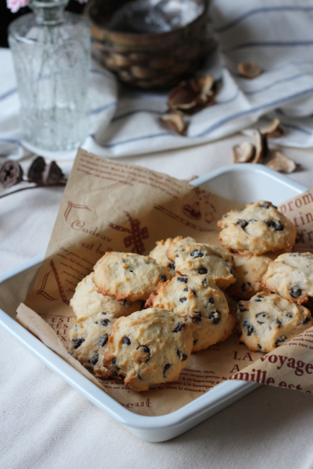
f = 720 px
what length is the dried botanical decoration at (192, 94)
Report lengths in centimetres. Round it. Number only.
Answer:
6
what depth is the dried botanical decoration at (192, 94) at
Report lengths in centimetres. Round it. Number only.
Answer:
82
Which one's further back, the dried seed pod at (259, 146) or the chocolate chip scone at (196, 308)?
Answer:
dried seed pod
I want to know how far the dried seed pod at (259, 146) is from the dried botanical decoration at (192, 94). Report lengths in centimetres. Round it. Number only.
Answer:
12
